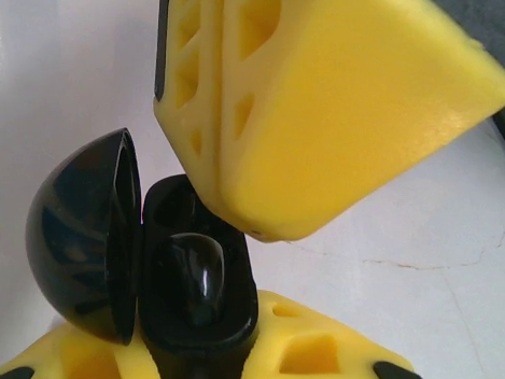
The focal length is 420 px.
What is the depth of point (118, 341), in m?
0.070
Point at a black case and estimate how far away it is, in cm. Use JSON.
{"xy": [196, 356], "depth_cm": 7.0}
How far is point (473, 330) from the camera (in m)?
0.236
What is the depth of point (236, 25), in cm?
6.6
